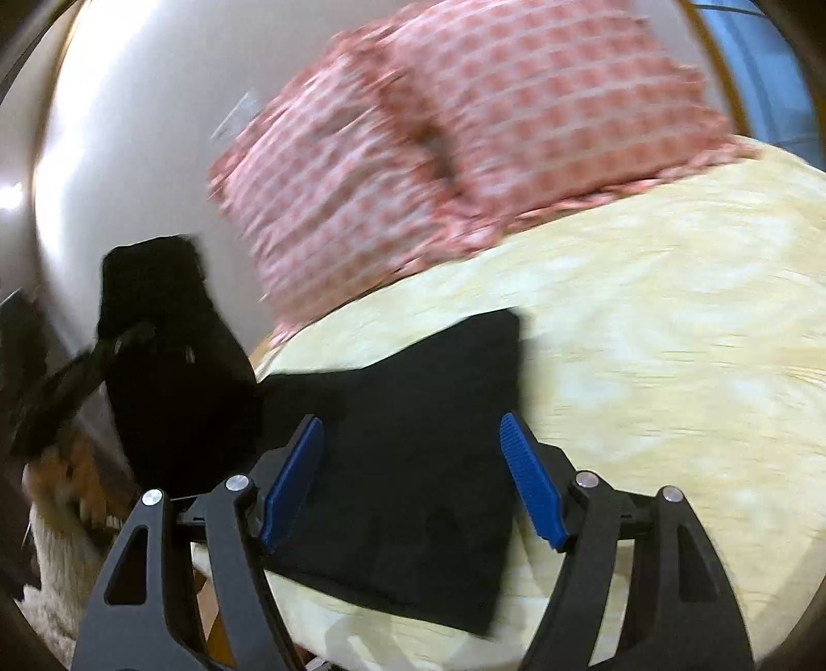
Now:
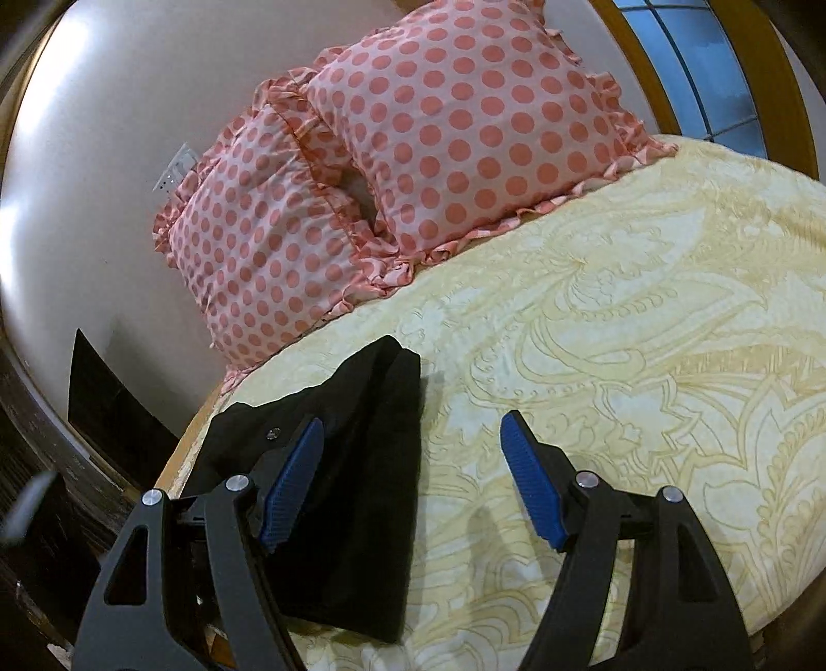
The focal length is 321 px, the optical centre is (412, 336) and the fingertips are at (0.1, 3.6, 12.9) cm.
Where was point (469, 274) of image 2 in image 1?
[562, 243]
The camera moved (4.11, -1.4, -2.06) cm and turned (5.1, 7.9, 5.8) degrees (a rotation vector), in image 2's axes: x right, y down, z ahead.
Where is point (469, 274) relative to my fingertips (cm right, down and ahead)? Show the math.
In image 1: (562, 243)
Lens distortion: too large to triangulate
Estimated depth ≈ 33.2 cm
Right of the camera ≈ 6.0 cm
Down from the camera ≈ -6.6 cm
From the fingertips = (right, down, depth) − fingertips = (6.0, -6.6, 33.2) − (0.1, 3.6, 12.9) = (5.9, -10.2, 20.3) cm
Would the fingertips close on that exact spot? no
